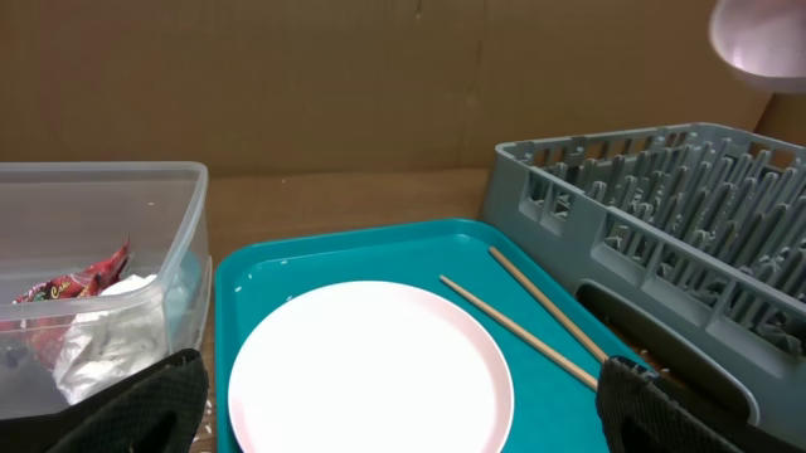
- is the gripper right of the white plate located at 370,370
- yep
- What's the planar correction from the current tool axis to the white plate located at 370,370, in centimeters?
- Move 2.4 cm left and 15.3 cm down.
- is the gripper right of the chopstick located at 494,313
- nope
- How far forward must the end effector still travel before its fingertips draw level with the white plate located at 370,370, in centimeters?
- Around 15.2 cm to go.
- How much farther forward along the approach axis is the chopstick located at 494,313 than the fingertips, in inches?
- About 8.7 in along the axis.
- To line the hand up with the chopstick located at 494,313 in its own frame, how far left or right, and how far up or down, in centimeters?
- Shift 7.9 cm right and 15.5 cm down.
